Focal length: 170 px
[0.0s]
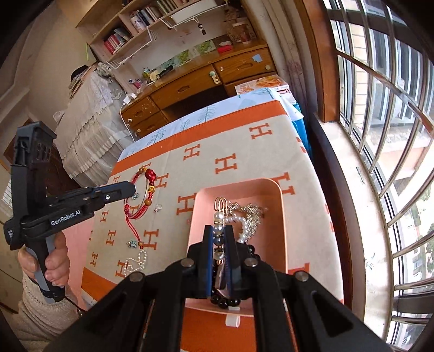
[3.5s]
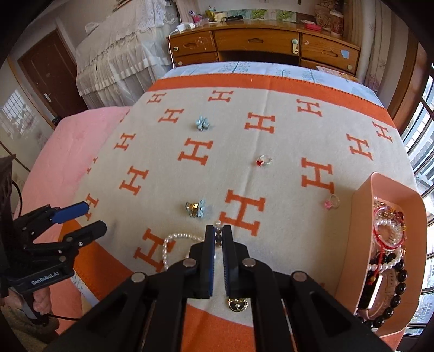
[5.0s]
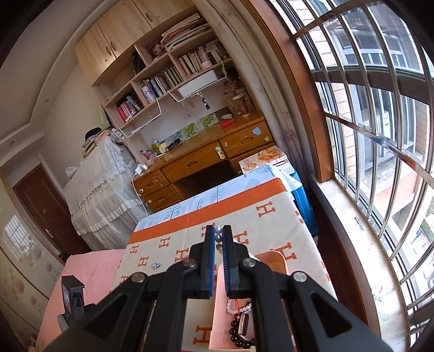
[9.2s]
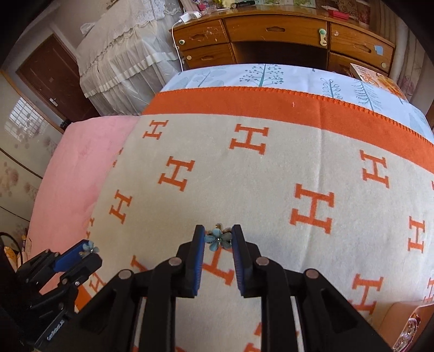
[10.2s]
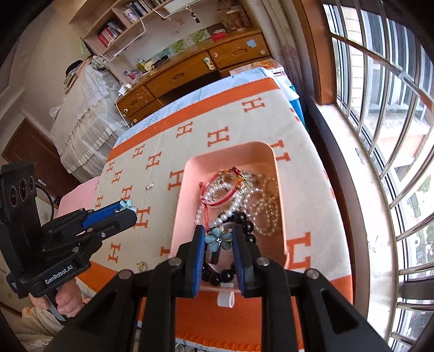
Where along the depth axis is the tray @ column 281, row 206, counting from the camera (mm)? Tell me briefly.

The tray @ column 281, row 206 sits 149 mm from the camera.

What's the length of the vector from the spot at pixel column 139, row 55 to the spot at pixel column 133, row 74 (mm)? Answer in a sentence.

The real-world distance between the spot at pixel column 139, row 55 and the spot at pixel column 133, row 74 is approximately 212 mm.

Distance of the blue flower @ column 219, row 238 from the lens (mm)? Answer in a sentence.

Measured from the camera, the blue flower @ column 219, row 238 is 118 mm away.

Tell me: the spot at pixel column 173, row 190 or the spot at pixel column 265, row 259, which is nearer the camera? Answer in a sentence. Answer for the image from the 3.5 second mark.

Looking at the spot at pixel column 173, row 190 and the spot at pixel column 265, row 259, the camera sits closer to the spot at pixel column 265, row 259.

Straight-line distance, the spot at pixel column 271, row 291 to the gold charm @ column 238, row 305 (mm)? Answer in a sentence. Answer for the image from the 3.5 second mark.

In the real scene, the spot at pixel column 271, row 291 and the gold charm @ column 238, row 305 are separated by 108 mm, point to point.

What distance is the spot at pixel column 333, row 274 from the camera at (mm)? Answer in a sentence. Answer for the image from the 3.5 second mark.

The estimated depth of the spot at pixel column 333, row 274 from the camera is 127 mm.

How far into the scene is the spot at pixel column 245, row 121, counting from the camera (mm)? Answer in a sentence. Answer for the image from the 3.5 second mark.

The image puts the spot at pixel column 245, row 121 at a depth of 251 mm.

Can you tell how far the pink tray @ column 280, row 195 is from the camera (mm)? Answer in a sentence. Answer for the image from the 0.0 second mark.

Looking through the camera, the pink tray @ column 280, row 195 is about 206 mm away.

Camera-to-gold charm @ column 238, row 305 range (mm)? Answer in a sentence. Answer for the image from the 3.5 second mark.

The scene depth at the gold charm @ column 238, row 305 is 133 mm.

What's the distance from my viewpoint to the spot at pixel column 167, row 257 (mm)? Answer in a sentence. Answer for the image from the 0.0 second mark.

The camera sees the spot at pixel column 167, row 257 at a depth of 271 mm.

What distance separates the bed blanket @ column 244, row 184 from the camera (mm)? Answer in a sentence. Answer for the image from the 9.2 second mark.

The bed blanket @ column 244, row 184 is at a depth of 181 mm.

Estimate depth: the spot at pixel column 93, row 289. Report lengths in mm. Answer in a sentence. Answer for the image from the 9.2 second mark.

Looking through the camera, the spot at pixel column 93, row 289 is about 185 mm away.

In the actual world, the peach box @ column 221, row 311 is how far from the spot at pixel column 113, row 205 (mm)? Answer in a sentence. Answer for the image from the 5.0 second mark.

The estimated distance from the spot at pixel column 113, row 205 to the peach box @ column 221, row 311 is 1497 mm.

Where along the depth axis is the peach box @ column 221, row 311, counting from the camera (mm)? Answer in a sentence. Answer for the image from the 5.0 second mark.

Seen from the camera, the peach box @ column 221, row 311 lies at a depth of 229 mm.

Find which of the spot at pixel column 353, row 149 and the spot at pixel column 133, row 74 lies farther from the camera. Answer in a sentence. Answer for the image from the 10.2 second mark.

Of the spot at pixel column 353, row 149 and the spot at pixel column 133, row 74, the more distant from the viewpoint is the spot at pixel column 133, row 74.

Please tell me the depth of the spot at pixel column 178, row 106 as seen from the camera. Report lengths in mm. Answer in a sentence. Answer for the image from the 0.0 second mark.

From the lens, the spot at pixel column 178, row 106 is about 1081 mm away.

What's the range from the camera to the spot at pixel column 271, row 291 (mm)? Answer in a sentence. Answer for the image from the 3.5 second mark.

The distance from the camera to the spot at pixel column 271, row 291 comes out to 55 mm.

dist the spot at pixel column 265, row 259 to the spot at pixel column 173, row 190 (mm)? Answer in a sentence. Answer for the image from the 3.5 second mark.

The spot at pixel column 265, row 259 and the spot at pixel column 173, row 190 are 142 mm apart.

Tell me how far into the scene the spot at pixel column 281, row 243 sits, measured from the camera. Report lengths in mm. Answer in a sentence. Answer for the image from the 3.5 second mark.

Looking through the camera, the spot at pixel column 281, row 243 is about 157 mm away.

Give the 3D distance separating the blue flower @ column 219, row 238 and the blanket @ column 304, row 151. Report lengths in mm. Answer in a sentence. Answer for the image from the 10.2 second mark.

distance from the blue flower @ column 219, row 238 to the blanket @ column 304, row 151 is roughly 184 mm

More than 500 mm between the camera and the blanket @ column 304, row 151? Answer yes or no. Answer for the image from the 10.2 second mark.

no

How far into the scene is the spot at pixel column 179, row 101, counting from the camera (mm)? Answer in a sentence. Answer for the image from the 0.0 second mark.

The distance from the camera to the spot at pixel column 179, row 101 is 1052 mm.

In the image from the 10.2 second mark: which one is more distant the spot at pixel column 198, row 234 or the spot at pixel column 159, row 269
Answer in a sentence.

Comparing the spot at pixel column 198, row 234 with the spot at pixel column 159, row 269, the object at greater depth is the spot at pixel column 198, row 234.

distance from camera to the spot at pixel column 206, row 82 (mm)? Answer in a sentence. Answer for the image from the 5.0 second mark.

From the lens, the spot at pixel column 206, row 82 is about 1037 mm away.

